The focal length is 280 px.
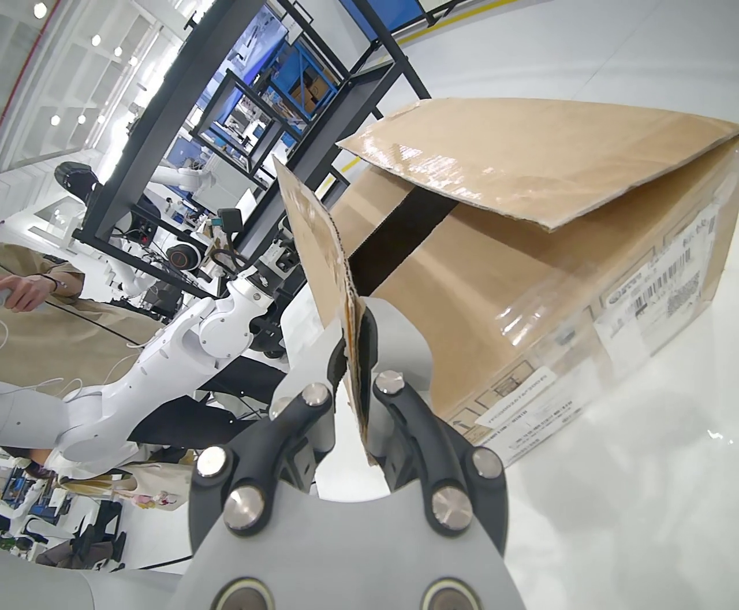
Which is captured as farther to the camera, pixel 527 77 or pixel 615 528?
pixel 527 77

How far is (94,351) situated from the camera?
0.667 meters

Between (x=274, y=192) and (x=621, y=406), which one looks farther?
(x=274, y=192)

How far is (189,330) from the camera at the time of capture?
430mm

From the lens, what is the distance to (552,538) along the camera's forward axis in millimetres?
207

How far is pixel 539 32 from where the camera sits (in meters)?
1.488

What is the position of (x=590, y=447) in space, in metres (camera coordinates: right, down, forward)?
(0.185, 0.108, 0.213)

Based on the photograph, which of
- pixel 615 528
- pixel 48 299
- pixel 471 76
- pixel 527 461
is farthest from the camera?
pixel 471 76

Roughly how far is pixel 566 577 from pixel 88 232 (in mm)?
937

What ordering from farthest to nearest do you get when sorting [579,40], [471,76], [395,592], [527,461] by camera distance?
[471,76] > [579,40] > [527,461] > [395,592]

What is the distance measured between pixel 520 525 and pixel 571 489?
0.052m

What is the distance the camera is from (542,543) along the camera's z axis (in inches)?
8.25

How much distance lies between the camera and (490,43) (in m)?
1.799

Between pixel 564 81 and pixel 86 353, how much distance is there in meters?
2.133

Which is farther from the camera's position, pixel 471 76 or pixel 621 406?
pixel 471 76

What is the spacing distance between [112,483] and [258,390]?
0.693 meters

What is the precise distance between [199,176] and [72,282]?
39.95 inches

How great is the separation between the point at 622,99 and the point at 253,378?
1800 mm

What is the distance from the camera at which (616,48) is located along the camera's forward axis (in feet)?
3.520

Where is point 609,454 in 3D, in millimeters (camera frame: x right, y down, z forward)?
(194, 110, 203)

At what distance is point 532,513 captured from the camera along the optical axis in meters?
0.223

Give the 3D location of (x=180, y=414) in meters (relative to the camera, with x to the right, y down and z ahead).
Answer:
(-0.506, 0.296, 0.798)

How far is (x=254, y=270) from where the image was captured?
0.446 metres
